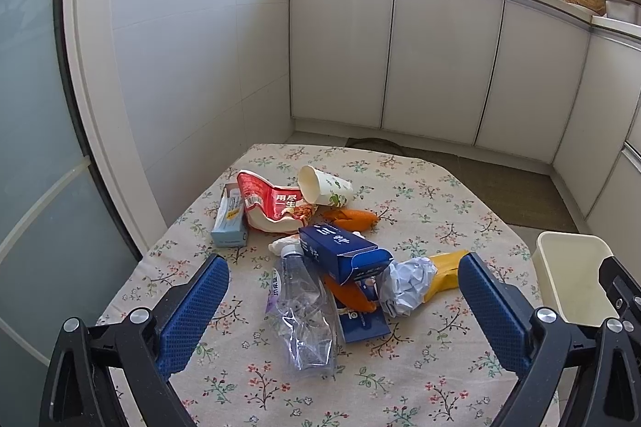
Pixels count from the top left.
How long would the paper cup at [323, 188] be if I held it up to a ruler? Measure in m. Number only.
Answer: 0.092
